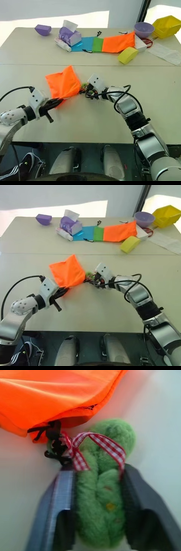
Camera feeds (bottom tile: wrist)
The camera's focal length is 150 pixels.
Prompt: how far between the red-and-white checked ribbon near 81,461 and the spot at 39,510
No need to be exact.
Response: 3 centimeters

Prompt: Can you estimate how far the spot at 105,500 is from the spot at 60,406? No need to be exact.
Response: 6 centimeters

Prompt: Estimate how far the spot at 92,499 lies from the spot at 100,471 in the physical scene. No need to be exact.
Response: 2 centimeters

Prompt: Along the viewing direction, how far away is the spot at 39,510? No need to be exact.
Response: 6 centimeters

